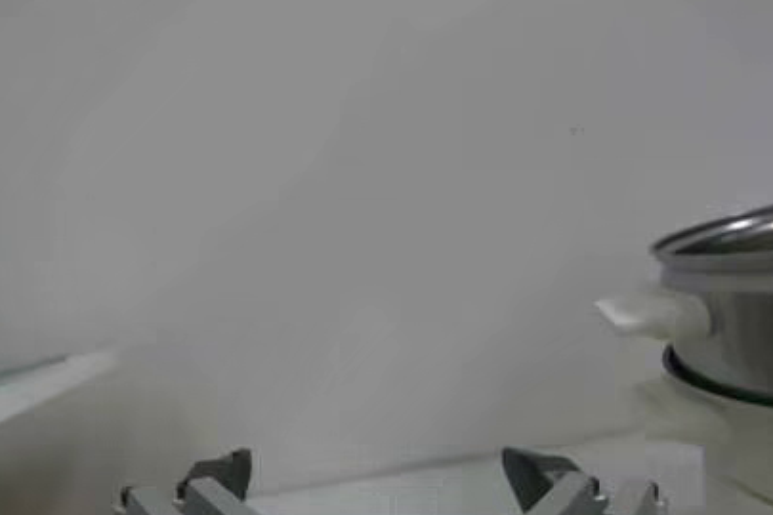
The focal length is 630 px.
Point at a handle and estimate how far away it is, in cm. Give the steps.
Position in the image: (659, 313)
Edge pixels: (602, 313), (709, 313)
Apparent size = 709 - 602 = 107 px
True size ≈ 5.5 cm
Depth = focal length × true size / apparent size = 630 × 5.5 / 107 = 32.4 cm
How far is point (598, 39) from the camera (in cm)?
62.5
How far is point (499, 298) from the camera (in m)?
0.675
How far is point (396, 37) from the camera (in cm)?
65.4
